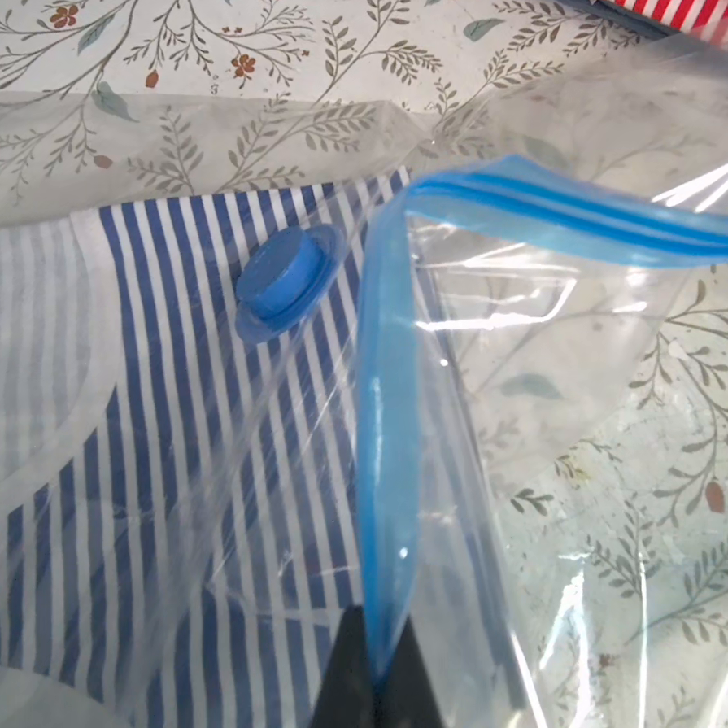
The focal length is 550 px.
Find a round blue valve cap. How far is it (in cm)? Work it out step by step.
Pixel: (287, 275)
Edges: (241, 336), (326, 225)
Span in the image = sqrt((326 - 241)^2 + (336 - 225)^2) = 140 px
Actual span: about 5.8 cm
Distance = focal length * actual span / span in the image = 550 * 5.8 / 140 = 22.8 cm
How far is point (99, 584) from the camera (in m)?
0.20
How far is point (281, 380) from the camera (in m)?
0.22
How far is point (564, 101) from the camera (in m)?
0.27
